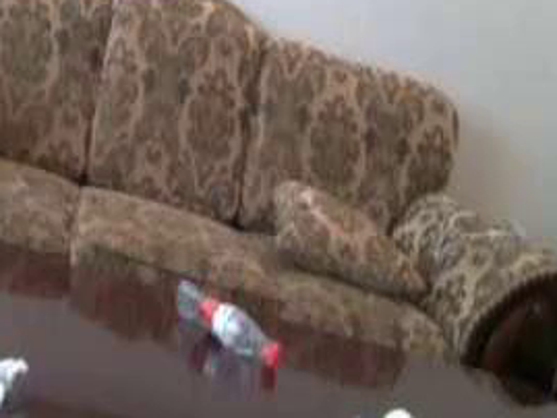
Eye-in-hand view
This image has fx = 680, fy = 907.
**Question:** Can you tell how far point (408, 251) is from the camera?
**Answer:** approximately 2352 mm

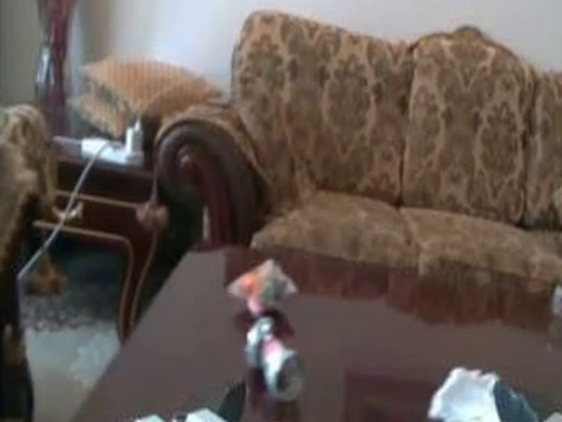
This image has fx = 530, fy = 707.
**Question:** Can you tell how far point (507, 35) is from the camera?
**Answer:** approximately 2396 mm

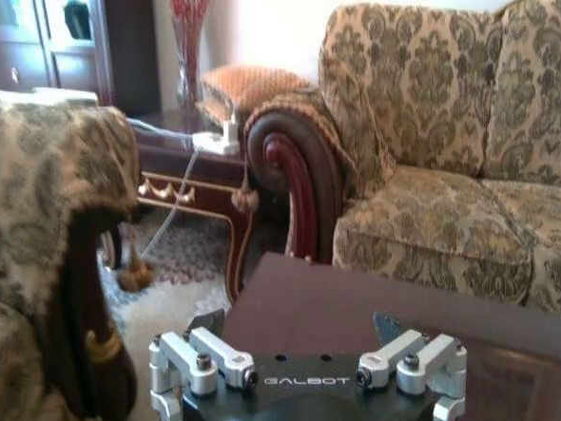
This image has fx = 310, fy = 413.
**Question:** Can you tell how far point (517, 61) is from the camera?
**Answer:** approximately 1242 mm

